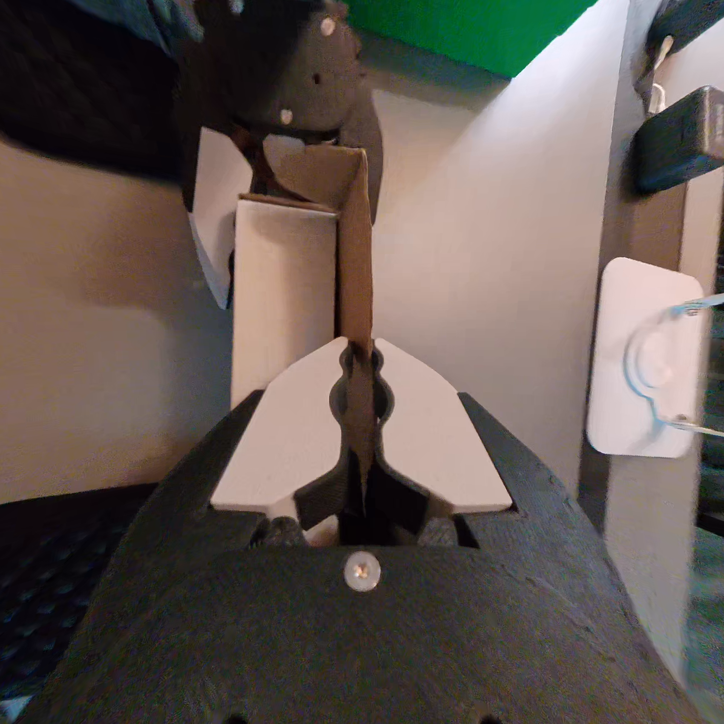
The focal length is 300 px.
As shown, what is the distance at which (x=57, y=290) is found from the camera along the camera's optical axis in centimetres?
21.8

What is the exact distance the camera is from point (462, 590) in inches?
1.88

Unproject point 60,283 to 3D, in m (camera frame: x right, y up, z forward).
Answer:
(-0.216, 0.056, 0.218)

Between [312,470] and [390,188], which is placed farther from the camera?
[390,188]

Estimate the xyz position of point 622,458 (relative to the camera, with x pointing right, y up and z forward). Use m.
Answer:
(0.308, -0.115, 0.360)

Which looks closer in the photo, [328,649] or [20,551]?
[328,649]

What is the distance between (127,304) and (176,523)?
0.232 meters

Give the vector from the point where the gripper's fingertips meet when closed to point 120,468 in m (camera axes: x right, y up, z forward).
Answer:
(-0.182, -0.089, 0.085)

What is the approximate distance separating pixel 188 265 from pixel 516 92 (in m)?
0.368

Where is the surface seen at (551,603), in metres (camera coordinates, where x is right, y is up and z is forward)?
(0.029, -0.037, 0.046)

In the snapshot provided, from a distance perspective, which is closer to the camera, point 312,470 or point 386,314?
point 312,470

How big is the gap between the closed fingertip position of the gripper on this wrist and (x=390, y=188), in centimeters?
20.7

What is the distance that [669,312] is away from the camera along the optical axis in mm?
366

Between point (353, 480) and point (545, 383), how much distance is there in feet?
0.916

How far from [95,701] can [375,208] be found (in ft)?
0.670

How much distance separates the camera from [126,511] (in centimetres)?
21.4

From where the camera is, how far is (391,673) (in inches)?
1.57

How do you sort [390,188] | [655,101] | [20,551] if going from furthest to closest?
[655,101] > [390,188] > [20,551]

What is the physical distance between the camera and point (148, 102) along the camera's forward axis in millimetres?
213

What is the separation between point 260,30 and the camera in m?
0.139

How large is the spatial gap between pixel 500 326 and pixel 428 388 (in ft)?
0.833

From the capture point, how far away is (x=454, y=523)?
0.204 ft

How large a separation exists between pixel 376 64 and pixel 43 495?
0.442 m

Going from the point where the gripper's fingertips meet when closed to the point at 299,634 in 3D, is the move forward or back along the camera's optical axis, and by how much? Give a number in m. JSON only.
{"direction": "back", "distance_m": 0.102}

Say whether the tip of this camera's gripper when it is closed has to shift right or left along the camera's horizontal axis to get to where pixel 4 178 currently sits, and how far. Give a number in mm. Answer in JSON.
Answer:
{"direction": "left", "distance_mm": 245}

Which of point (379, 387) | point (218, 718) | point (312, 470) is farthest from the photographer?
point (379, 387)

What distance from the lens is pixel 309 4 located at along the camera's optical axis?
0.457ft
